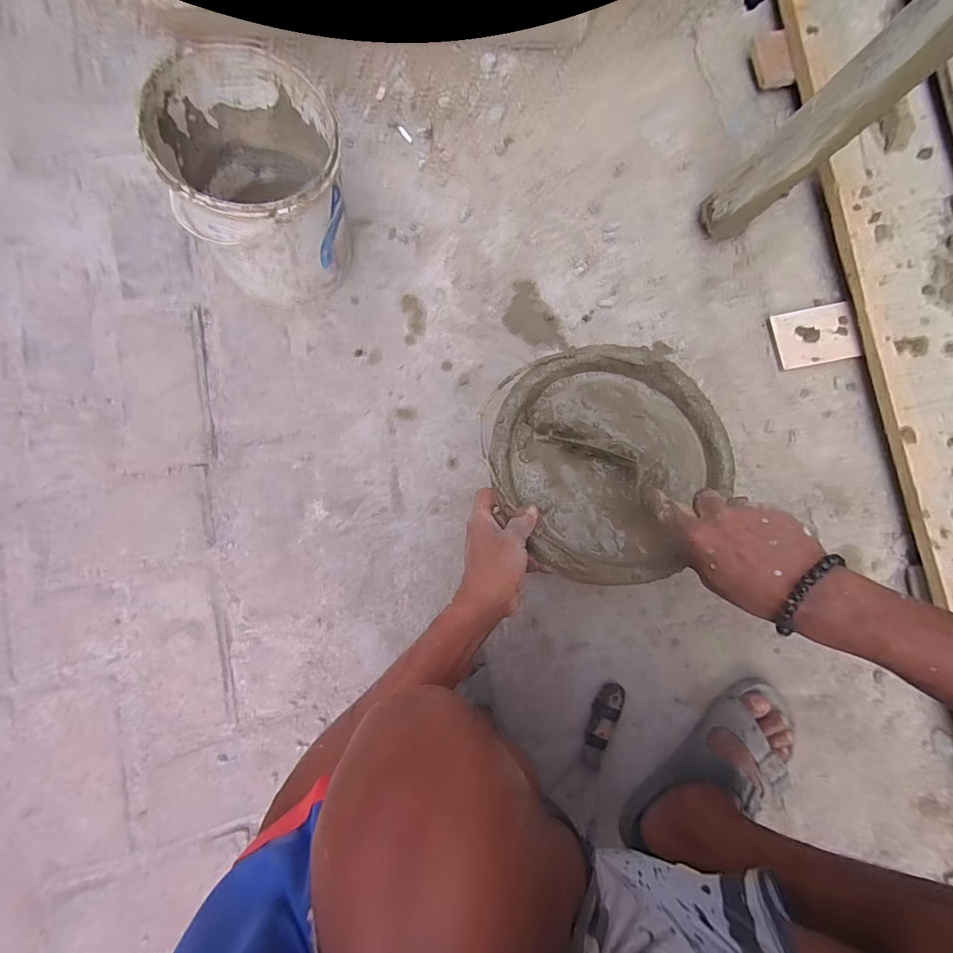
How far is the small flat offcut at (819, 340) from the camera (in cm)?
54.8
